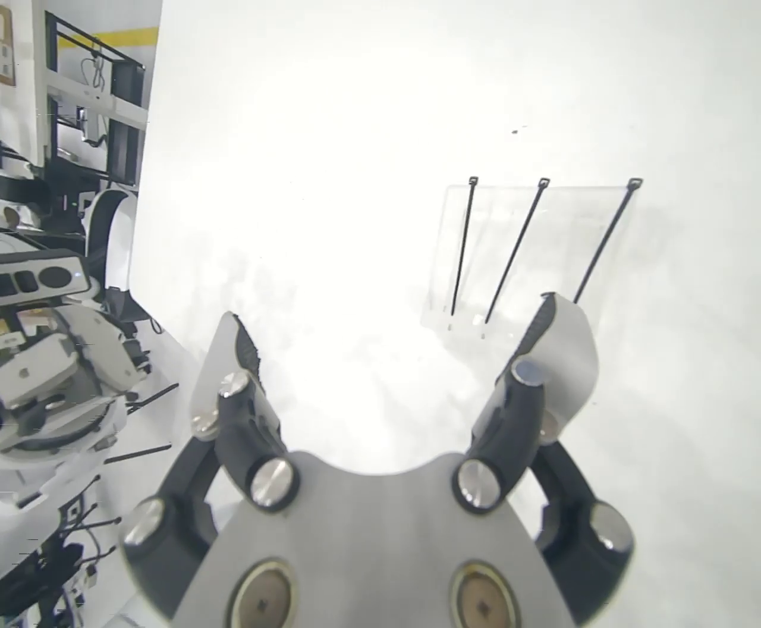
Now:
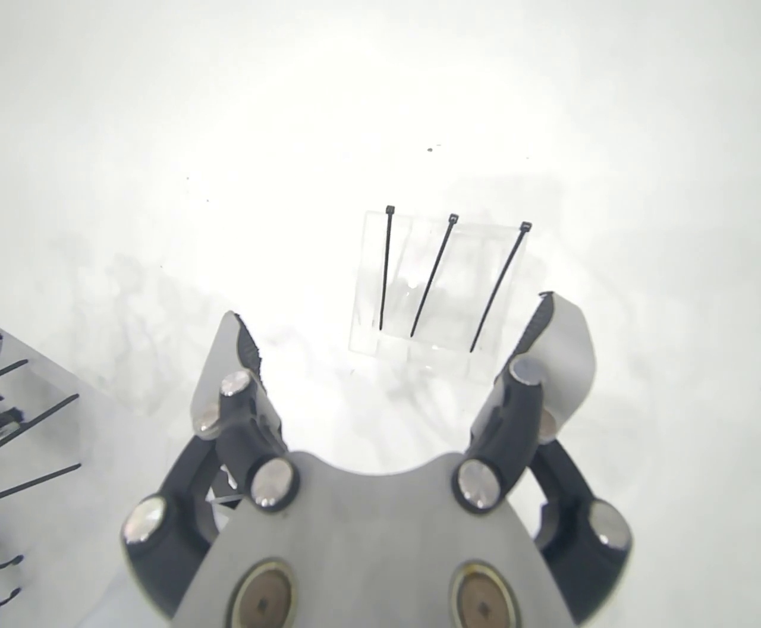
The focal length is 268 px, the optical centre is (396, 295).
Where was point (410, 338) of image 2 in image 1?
[485, 324]
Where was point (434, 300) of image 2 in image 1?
[515, 281]
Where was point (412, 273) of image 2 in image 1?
[492, 251]
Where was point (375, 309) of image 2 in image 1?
[448, 293]
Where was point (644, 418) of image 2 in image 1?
out of view
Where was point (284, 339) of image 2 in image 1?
[355, 323]
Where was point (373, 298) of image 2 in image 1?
[447, 279]
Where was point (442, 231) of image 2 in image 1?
[529, 201]
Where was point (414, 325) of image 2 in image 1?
[490, 309]
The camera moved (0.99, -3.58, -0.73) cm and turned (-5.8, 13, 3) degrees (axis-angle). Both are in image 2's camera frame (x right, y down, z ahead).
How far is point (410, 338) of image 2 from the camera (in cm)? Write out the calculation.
In image 1: (485, 324)
Lens distortion: small
Corrected for the turn = (485, 324) rotated by (5.8, -13, -3) degrees = (422, 293)
Disparity in y = 293 − 338 = -45 px
Pixels from centre = 293 − 295 = -2 px
Depth = (focal length × move down − pixels from centre × move ahead) / disparity = (268 × (-3.58) − (-2) × (-0.73)) / (-45) = (-959.44 − 1.46) / (-45) = -960.9 / (-45) = 21.4 cm
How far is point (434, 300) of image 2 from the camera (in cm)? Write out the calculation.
In image 1: (515, 281)
Lens distortion: small
Corrected for the turn = (515, 281) rotated by (5.8, -13, -3) degrees = (447, 251)
Disparity in y = 251 − 300 = -49 px
Pixels from centre = 251 − 295 = -44 px
Depth = (focal length × move down − pixels from centre × move ahead) / disparity = (268 × (-3.58) − (-44) × (-0.73)) / (-49) = (-959.44 − 32.12) / (-49) = -991.56 / (-49) = 20.2 cm
